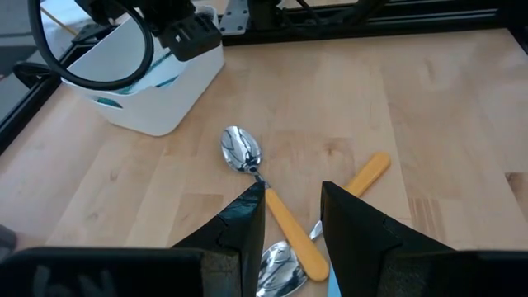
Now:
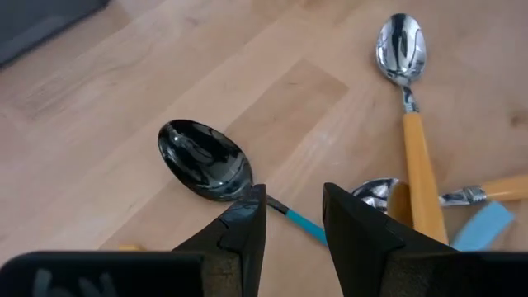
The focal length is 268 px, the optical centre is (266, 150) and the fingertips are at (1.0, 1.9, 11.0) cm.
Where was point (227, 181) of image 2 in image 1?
out of view
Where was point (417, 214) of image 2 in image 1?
[299, 251]
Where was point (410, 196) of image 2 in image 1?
[292, 245]
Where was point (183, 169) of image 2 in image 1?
out of view
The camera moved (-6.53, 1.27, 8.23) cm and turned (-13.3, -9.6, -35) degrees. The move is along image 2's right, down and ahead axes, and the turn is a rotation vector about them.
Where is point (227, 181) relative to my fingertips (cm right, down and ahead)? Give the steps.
Same point in image 1: out of view, so can't triangulate
Depth ≈ 16.1 cm
Right of the camera = (x - centre x) · depth / focal length = (227 - 266) · 16.1 / 268 = -2.3 cm
Down from the camera = (y - centre y) · depth / focal length = (181 - 150) · 16.1 / 268 = 1.9 cm
Offset = (right, down, depth) - fingertips = (-2.3, 1.9, 16.1) - (1.0, 1.9, 11.0) = (-3.3, 0.0, 5.1) cm
If I closed now, would that point be between the fingertips? no
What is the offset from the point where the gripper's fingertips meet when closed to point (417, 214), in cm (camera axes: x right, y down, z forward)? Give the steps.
Same point in image 1: (299, 251)
Lens distortion: small
With the camera's turn undone = (299, 251) rotated by (13.3, 9.6, 35) degrees = (296, 203)
Disparity in x = 296 - 417 = -121 px
Pixels from centre = 296 - 266 = 30 px
Depth = (focal length · move right - pixels from centre · move ahead) / disparity = (268 · (-6.53) - 30 · 8.23) / (-121) = (-1750.04 - 246.9) / (-121) = -1996.94 / (-121) = 16.5 cm
Right of the camera = (x - centre x) · depth / focal length = (417 - 266) · 16.5 / 268 = 9.3 cm
Down from the camera = (y - centre y) · depth / focal length = (214 - 150) · 16.5 / 268 = 3.9 cm
Offset = (right, down, depth) - fingertips = (9.3, 3.9, 16.5) - (1.0, 1.9, 11.0) = (8.3, 2.0, 5.5) cm
If I closed now, would that point be between the fingertips? no
